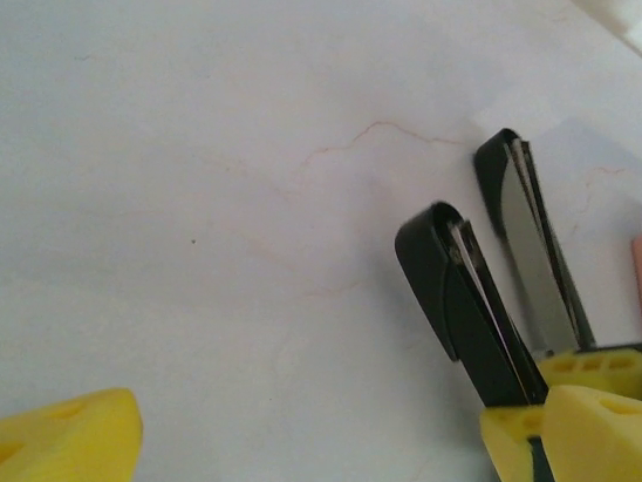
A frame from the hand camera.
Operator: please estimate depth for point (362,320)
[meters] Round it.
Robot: about 0.22 m
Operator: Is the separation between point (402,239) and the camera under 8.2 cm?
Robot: no
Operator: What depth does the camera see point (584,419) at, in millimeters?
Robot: about 78 mm
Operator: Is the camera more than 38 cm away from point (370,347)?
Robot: no
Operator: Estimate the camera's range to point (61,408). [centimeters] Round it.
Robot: about 8 cm
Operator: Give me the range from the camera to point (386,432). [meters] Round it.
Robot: about 0.20 m
